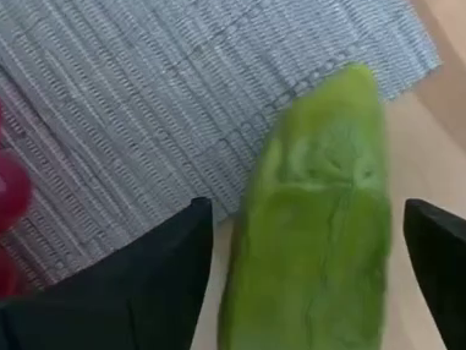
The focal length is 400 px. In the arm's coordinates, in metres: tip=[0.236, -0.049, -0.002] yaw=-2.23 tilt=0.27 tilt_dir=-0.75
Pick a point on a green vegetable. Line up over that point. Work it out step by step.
Green vegetable: pixel (317, 228)
Going straight down, the gripper lands at: (315, 213)
Error right in the image ≈ -0.001 m
Error up in the image ≈ 0.001 m
Image right, in the arm's axes = (cos(yaw), sin(yaw)) = (cos(-2.23), sin(-2.23)) = (-0.612, -0.790)
Image up, in the arm's axes = (-sin(yaw), cos(yaw)) = (0.790, -0.612)
Move = error right × image right + error up × image up = -0.001 × (-0.612, -0.790) + 0.001 × (0.790, -0.612) = (0.001, 0.000) m
Target = tip + move = (0.236, -0.049) + (0.001, 0.000) = (0.237, -0.049) m
Distance to move = √(0.001² + 0.000²) = 0.001 m
Lined up already (within 0.02 m)? 0.001 < 0.02, so yes
